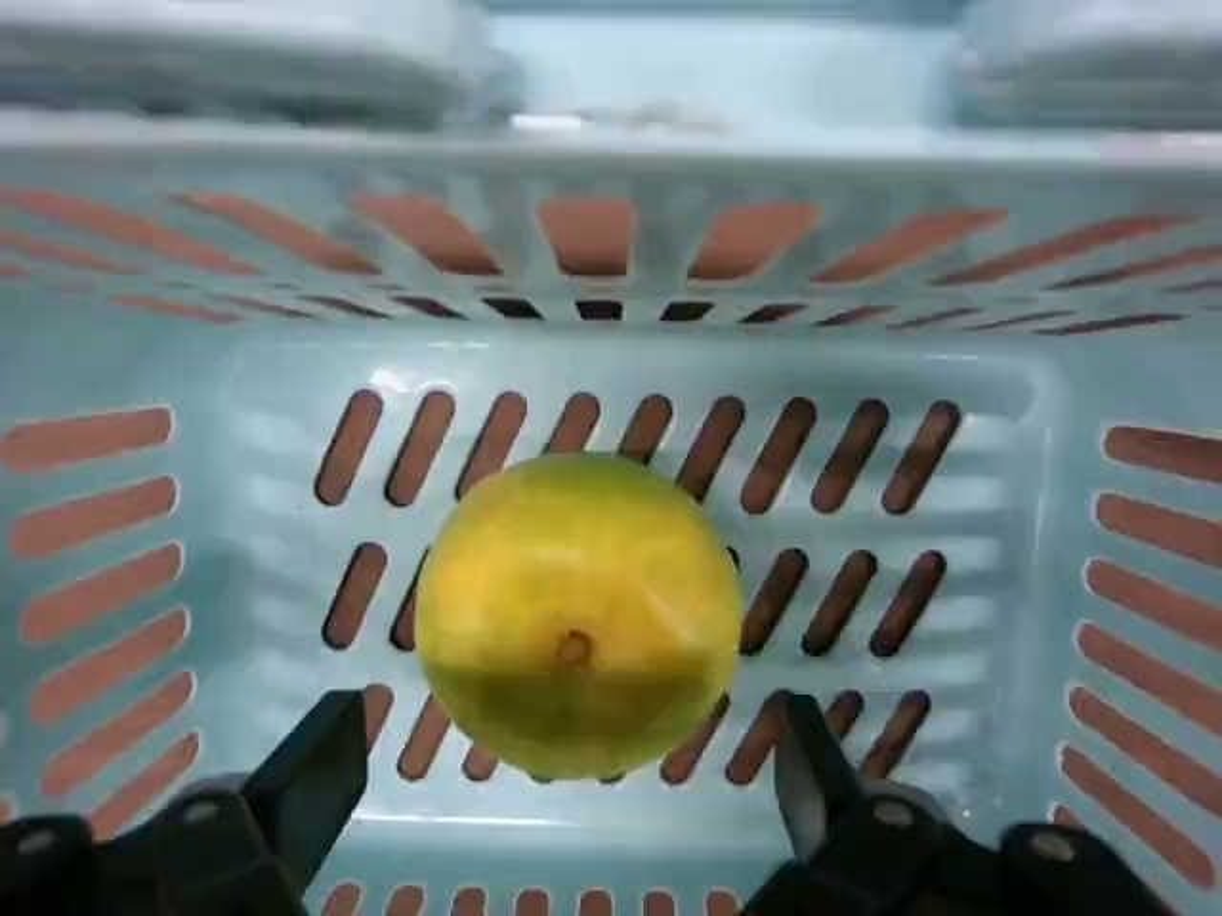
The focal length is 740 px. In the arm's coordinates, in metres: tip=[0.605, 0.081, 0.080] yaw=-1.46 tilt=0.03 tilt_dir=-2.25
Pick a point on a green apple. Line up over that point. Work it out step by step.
Green apple: pixel (581, 617)
Spot straight below the gripper: (577, 682)
Error right in the picture ≈ 0.001 m
Error up in the picture ≈ 0.015 m
Picture right, in the arm's axes = (cos(yaw), sin(yaw)) = (cos(-1.46), sin(-1.46)) = (0.111, -0.994)
Picture up, in the arm's axes = (-sin(yaw), cos(yaw)) = (0.994, 0.111)
Move = error right × picture right + error up × picture up = 0.001 × (0.111, -0.994) + 0.015 × (0.994, 0.111) = (0.015, 0.001) m
New position = tip + move = (0.605, 0.081) + (0.015, 0.001) = (0.620, 0.082) m
Length of the move = √(0.015² + 0.001²) = 0.015 m
Lined up to begin with (within 0.02 m)? 0.015 < 0.02, so yes
